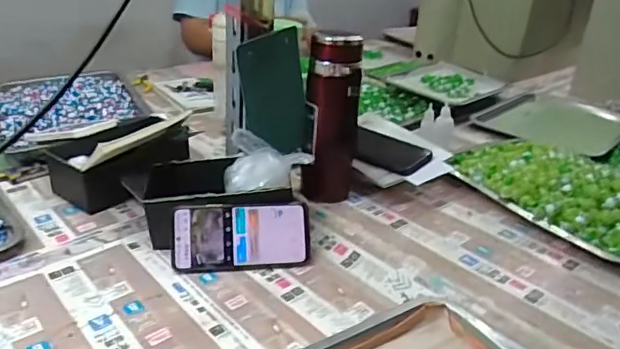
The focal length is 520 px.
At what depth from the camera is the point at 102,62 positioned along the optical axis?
218.9 centimetres

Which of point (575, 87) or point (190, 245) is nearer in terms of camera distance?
point (190, 245)

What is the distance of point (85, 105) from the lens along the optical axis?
36.84 inches

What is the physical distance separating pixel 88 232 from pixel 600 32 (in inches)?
44.56

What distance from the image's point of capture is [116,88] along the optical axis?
1006 millimetres

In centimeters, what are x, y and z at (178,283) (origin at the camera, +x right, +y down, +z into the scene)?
(-15.1, 12.5, 59.3)

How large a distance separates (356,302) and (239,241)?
6.09 inches

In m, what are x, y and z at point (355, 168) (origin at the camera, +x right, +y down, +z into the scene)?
(0.065, -0.009, 0.737)

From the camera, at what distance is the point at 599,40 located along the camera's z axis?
117.0 cm

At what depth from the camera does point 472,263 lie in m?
0.612

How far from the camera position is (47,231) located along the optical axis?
0.671 meters

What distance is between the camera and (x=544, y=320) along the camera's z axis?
1.742 feet

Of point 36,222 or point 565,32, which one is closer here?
point 36,222

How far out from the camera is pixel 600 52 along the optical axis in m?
1.172

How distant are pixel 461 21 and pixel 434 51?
102 mm

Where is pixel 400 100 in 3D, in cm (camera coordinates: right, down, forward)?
(18.9, -15.4, 108.3)

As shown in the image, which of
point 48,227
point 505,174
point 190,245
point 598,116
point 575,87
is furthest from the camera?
point 575,87

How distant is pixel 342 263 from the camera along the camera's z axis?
2.099ft

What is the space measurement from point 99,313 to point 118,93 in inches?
22.07

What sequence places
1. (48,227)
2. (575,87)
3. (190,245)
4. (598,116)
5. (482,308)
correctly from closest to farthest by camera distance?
(482,308) < (190,245) < (48,227) < (598,116) < (575,87)

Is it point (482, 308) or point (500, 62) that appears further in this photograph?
point (500, 62)

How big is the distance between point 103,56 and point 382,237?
1895mm
